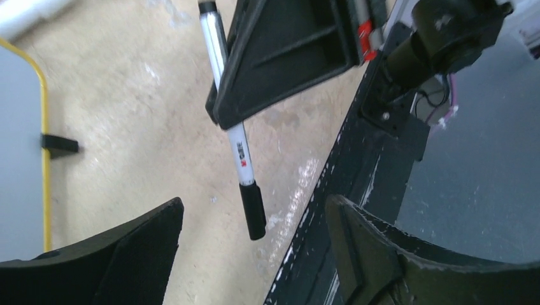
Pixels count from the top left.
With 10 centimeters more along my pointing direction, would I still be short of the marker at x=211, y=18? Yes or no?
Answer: No
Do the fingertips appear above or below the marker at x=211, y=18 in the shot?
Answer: Below
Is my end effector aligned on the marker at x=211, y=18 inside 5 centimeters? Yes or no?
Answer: No
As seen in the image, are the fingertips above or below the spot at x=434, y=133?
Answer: Below
